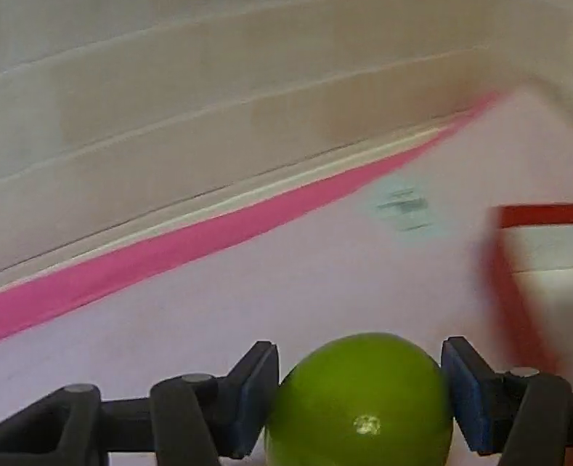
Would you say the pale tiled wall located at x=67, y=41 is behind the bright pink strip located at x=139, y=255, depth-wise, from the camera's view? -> no
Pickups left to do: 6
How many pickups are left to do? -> 6 pickups
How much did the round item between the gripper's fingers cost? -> I can't tell its price from the photo.
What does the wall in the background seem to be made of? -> It seems to be made of pale tiles.
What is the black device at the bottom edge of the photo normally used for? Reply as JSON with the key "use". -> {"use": "gripping and holding objects"}
